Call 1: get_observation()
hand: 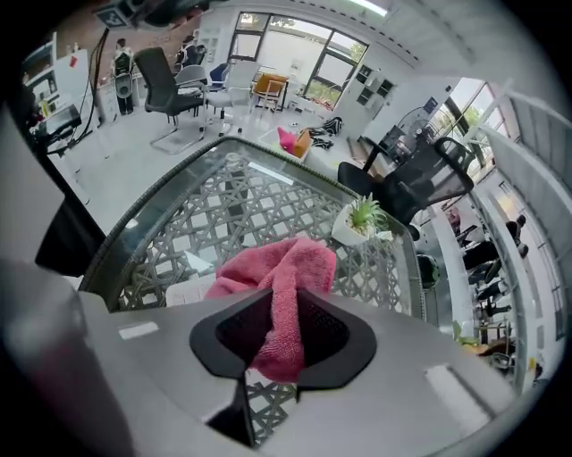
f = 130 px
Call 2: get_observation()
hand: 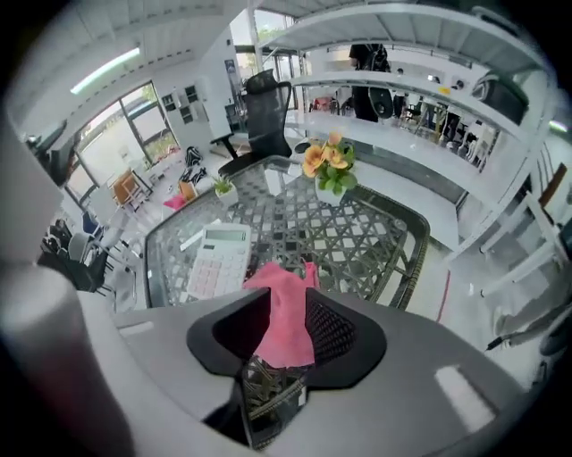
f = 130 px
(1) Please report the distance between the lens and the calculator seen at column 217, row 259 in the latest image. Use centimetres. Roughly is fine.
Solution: 24
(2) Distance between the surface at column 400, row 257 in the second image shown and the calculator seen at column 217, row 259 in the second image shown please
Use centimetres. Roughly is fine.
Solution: 35
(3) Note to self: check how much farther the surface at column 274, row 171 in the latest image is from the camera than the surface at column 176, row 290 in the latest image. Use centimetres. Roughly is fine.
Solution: 26
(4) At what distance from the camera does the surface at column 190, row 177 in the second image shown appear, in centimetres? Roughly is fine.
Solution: 151
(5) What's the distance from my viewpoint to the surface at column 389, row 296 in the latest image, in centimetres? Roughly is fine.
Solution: 18
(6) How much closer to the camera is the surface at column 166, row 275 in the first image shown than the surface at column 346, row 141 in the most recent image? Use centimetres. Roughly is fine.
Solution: 102
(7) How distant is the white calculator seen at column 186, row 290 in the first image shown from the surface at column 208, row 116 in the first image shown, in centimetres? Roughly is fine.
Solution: 254
